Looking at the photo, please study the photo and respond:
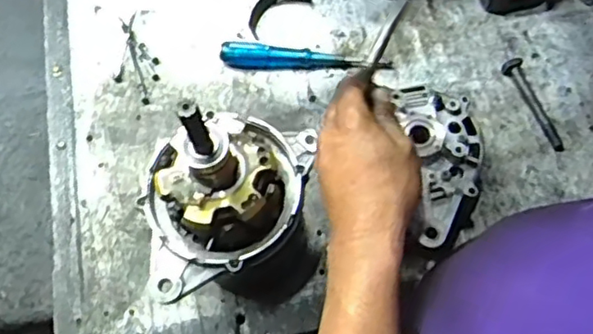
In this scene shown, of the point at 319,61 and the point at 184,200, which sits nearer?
the point at 184,200

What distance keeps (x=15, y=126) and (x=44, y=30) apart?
0.426ft

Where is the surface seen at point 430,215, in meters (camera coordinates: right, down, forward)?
(0.118, 0.043, 0.534)

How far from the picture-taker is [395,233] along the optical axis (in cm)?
41.9

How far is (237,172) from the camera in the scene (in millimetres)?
463

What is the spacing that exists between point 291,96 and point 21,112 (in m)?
0.34

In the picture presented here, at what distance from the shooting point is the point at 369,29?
2.399ft

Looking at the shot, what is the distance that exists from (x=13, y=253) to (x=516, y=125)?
1.900ft

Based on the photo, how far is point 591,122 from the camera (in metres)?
0.67

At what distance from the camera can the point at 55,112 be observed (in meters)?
0.72

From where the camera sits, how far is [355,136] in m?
0.44

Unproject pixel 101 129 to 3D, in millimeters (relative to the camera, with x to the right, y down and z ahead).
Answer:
(-225, -43, 699)

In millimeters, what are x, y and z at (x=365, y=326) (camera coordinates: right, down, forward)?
(46, 106, 402)

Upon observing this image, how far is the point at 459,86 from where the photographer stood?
69.8cm

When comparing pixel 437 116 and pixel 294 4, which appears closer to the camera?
pixel 437 116

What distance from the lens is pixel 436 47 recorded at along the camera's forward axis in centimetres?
71.6

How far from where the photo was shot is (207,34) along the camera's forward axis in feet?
2.42

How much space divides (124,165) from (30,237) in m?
0.14

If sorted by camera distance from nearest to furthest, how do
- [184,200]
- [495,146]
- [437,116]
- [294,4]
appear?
[184,200] → [437,116] → [495,146] → [294,4]

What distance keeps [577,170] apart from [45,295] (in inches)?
23.28

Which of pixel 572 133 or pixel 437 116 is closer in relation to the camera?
pixel 437 116

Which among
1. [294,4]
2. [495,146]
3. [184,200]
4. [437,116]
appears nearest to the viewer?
[184,200]

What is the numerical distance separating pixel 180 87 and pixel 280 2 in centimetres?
16.4
